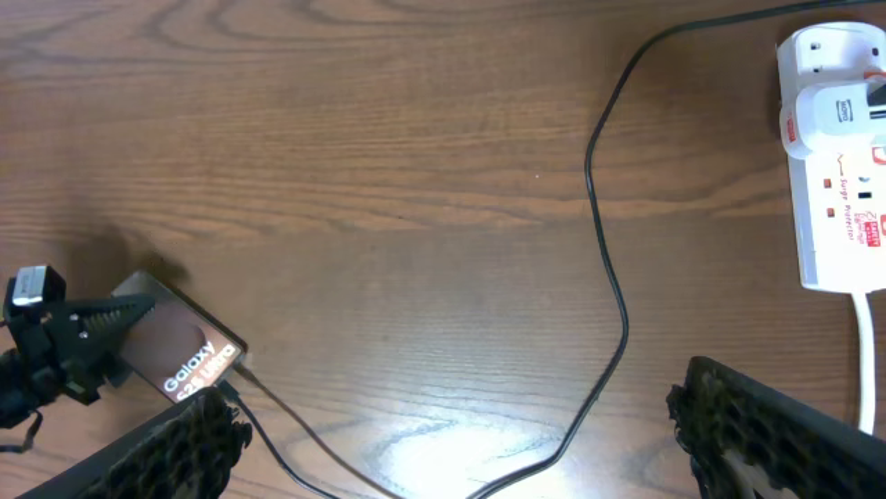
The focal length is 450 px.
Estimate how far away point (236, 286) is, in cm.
47.4
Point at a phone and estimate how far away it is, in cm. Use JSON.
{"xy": [183, 351], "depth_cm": 47.1}
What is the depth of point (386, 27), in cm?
45.9
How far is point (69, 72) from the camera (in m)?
0.553
